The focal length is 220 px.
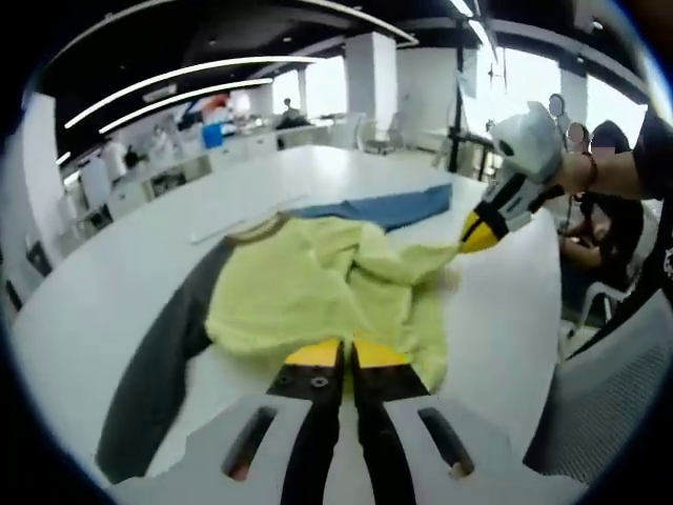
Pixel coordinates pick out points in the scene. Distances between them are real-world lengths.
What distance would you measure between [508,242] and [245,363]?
44.4cm

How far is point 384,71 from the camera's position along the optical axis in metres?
3.315

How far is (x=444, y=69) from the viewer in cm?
310.5

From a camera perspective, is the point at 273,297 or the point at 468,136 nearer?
the point at 273,297

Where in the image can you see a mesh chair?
(620, 400)

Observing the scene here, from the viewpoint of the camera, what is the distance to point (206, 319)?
0.735 feet

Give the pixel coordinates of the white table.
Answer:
(95, 284)

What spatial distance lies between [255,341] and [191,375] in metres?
0.088

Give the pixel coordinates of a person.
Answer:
[610, 210]

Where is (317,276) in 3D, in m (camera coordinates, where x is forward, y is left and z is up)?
(0.263, 0.033, -0.034)

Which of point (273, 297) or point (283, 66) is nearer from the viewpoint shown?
point (273, 297)

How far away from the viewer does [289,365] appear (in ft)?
0.265

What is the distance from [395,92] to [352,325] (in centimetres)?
492.2

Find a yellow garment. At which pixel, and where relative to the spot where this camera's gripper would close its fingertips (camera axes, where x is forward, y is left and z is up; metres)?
[315, 284], offset (0.124, 0.030, 0.009)

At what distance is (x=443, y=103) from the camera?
3.478m

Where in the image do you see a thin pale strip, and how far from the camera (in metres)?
(242,222), 0.428 metres

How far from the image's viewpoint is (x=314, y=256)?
31.4 centimetres

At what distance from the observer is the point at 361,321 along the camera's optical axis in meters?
0.211

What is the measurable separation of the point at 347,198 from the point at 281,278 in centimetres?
27.5

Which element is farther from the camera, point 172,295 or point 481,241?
point 172,295

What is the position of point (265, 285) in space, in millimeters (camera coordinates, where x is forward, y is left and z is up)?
(272, 102, -49)

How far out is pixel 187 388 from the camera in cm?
15.1
